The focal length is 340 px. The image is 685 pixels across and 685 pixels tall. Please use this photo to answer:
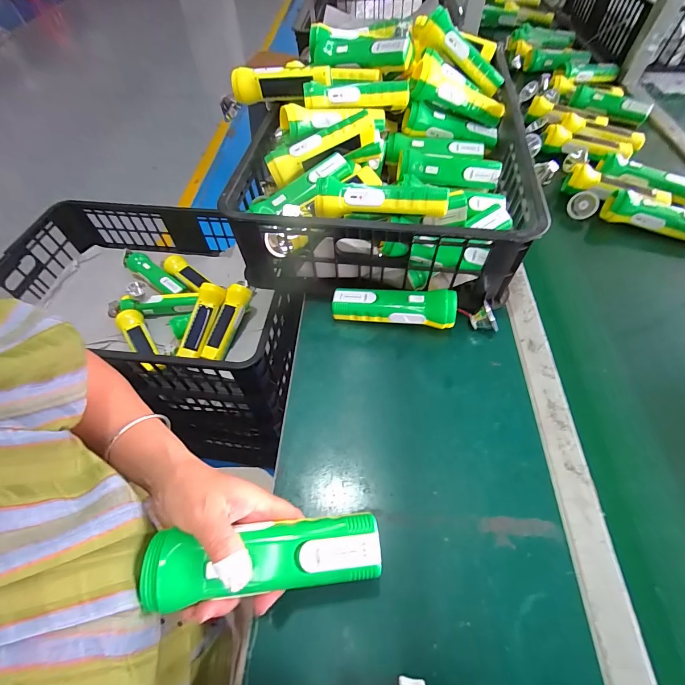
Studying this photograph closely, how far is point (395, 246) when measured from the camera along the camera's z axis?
16.81 inches

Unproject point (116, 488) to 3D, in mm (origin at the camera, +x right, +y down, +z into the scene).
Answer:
(-159, 103, 244)

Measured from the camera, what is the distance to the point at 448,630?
303 mm

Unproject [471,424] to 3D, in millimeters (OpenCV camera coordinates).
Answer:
(150, 95, 400)

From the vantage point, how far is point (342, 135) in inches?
19.29

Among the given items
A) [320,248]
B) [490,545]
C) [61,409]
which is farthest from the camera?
[320,248]

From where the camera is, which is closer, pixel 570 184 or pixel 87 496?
pixel 87 496

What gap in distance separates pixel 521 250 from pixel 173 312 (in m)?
0.703

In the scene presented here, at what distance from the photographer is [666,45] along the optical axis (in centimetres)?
89.6

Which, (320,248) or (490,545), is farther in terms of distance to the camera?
(320,248)

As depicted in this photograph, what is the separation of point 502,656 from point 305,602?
0.562ft

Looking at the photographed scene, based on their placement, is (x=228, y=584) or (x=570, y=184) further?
(x=570, y=184)

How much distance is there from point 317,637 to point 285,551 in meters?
0.118

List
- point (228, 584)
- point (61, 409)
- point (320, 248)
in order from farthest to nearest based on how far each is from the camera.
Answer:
point (320, 248) → point (61, 409) → point (228, 584)

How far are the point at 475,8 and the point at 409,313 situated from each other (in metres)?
0.936

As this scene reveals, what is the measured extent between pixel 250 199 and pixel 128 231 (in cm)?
54.7

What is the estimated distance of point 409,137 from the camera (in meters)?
0.578

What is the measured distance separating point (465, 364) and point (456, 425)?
0.285 feet

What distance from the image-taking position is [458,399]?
415 mm

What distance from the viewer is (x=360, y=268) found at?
469 millimetres

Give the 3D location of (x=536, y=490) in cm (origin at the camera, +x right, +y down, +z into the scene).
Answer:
(20.4, 15.4, 36.2)

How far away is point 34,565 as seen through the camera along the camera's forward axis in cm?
17.9

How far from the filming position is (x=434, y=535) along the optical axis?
1.123 feet
